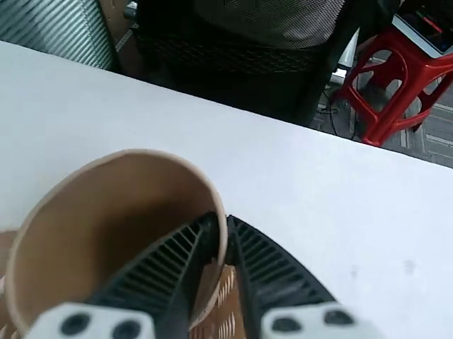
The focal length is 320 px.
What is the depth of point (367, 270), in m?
0.349
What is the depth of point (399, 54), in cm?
112.1
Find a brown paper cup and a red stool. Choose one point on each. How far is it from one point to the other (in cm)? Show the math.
Brown paper cup: at (65, 229), depth: about 15.3 cm
Red stool: at (409, 65), depth: about 110.1 cm
Difference across the image: about 78.6 cm
Depth difference = 110.1 - 15.3 = 94.8 cm
Straight-line distance = sqrt(difference across the image^2 + depth difference^2) = sqrt(78.6^2 + 94.8^2) = 123.1 cm
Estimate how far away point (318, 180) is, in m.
0.398
